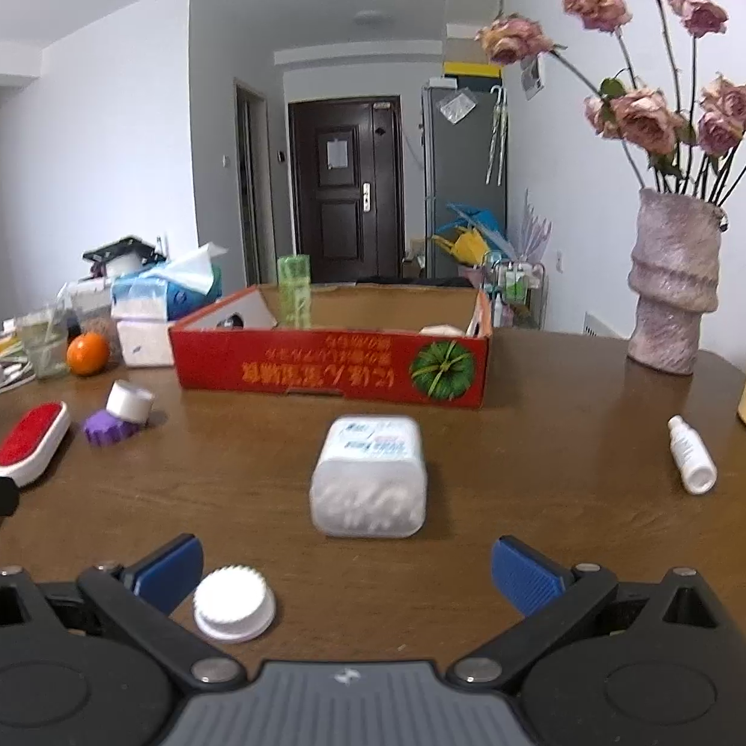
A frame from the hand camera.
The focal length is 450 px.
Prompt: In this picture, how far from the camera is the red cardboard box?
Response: about 41.2 centimeters

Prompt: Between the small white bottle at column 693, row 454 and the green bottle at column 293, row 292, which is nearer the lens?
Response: the small white bottle

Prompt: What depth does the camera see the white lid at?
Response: about 19.5 centimeters

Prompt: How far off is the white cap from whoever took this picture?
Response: about 37.5 centimeters

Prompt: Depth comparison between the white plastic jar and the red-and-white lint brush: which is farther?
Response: the red-and-white lint brush

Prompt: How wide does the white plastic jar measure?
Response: about 6.6 centimeters

